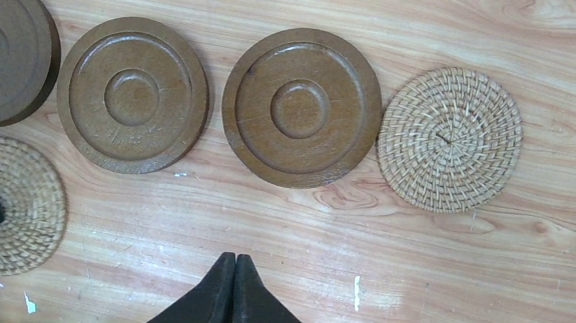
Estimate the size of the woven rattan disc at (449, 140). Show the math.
True span: about 10.1 cm
Edges: (430, 210), (470, 70)
Span in the image = sqrt((470 - 430)^2 + (210 - 70)^2) = 146 px
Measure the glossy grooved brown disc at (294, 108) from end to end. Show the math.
True span: about 10.9 cm
Edges: (222, 108), (381, 108)
Span in the image = 381 - 222 = 159 px
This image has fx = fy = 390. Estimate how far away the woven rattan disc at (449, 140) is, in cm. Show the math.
Distance from the camera = focal length * true span / span in the image = 390 * 10.1 / 146 = 27.0 cm
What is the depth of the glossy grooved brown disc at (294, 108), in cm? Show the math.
Distance from the camera = focal length * true span / span in the image = 390 * 10.9 / 159 = 26.7 cm
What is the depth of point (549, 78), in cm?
26.4
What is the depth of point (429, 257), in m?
0.280
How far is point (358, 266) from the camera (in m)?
0.284
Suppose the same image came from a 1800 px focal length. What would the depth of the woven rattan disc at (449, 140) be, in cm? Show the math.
Distance from the camera = focal length * true span / span in the image = 1800 * 10.1 / 146 = 124.5 cm
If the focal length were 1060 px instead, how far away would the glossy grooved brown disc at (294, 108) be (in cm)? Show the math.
Distance from the camera = focal length * true span / span in the image = 1060 * 10.9 / 159 = 72.7 cm
